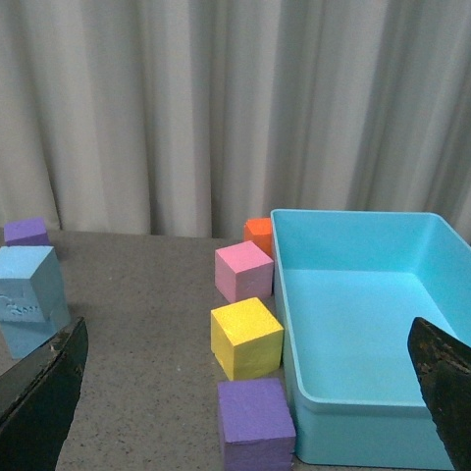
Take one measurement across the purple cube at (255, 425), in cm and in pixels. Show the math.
True size ≈ 6.1 cm
Opposite edges: (219, 428), (292, 423)
Size in the image = √((292 − 219)² + (428 − 423)²) = 73 px
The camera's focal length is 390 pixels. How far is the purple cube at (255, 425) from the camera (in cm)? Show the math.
Depth = focal length × true size / size in the image = 390 × 6.1 / 73 = 32.6 cm
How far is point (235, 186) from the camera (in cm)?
69.4
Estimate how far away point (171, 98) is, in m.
0.598
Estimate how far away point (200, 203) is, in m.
0.679
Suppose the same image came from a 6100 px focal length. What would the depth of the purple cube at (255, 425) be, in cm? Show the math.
Depth = focal length × true size / size in the image = 6100 × 6.1 / 73 = 509.7 cm
